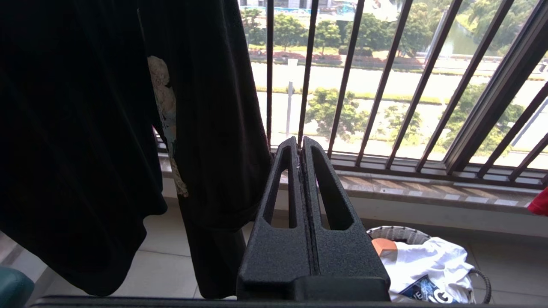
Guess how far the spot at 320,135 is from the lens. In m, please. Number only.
1.256
